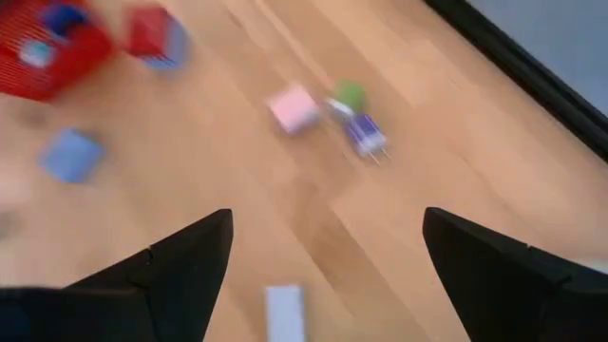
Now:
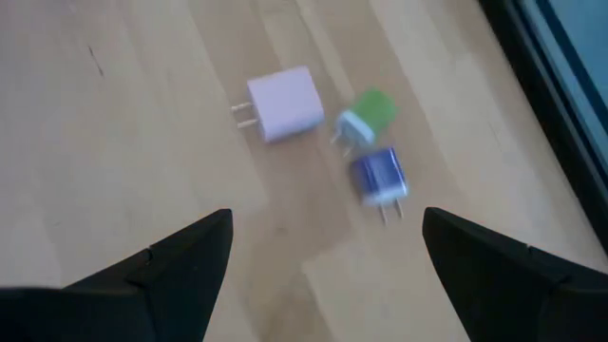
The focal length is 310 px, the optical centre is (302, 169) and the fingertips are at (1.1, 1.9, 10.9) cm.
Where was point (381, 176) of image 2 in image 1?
[365, 135]
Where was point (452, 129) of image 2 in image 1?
[417, 90]
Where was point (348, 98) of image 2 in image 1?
[332, 90]
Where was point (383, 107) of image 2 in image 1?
[354, 90]
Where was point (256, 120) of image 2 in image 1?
[280, 124]
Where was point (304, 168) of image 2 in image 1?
[317, 145]
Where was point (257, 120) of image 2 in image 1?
[280, 124]
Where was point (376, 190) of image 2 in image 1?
[364, 145]
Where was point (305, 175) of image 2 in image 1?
[318, 149]
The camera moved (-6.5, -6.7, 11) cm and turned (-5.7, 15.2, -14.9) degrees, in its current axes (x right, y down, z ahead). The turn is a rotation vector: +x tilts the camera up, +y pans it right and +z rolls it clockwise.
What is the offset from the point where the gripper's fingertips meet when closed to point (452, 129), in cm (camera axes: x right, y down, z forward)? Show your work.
Match in image 1: (417, 90)
Lens distortion: small
With the camera's turn undone = (417, 90) rotated by (5.7, -15.2, 14.9) degrees = (352, 84)
Shift in x = 352 − 452 = -100 px
Pixels from centre = 352 − 302 = 50 px
Depth = (focal length × move right − pixels from centre × move ahead) / shift = (310 × (-6.5) − 50 × 11) / (-100) = (-2015 − 550) / (-100) = -2565 / (-100) = 25.6 cm
Right of the camera ≈ 12.6 cm
Down from the camera ≈ -3.3 cm
From the fingertips = (right, down, depth) − fingertips = (12.6, -3.3, 25.6) − (1.1, 1.9, 10.9) = (11.5, -5.2, 14.7) cm
If I closed now, would that point be between the fingertips? no
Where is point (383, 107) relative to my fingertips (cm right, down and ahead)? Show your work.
Match in image 1: (354, 90)
Lens distortion: small
With the camera's turn undone = (354, 90) rotated by (5.7, -15.2, 14.9) degrees = (295, 64)
Shift in x = 295 − 383 = -88 px
Pixels from centre = 295 − 302 = -7 px
Depth = (focal length × move right − pixels from centre × move ahead) / shift = (310 × (-6.5) − (-7) × 11) / (-88) = (-2015 − (-77)) / (-88) = -1938 / (-88) = 22.0 cm
Right of the camera = (x − centre x) × depth / focal length = (383 − 302) × 22.0 / 310 = 5.7 cm
Down from the camera = (y − centre y) × depth / focal length = (107 − 169) × 22.0 / 310 = -4.4 cm
From the fingertips = (right, down, depth) − fingertips = (5.7, -4.4, 22.0) − (1.1, 1.9, 10.9) = (4.6, -6.3, 11.1) cm
If I closed now, would that point be between the fingertips? no
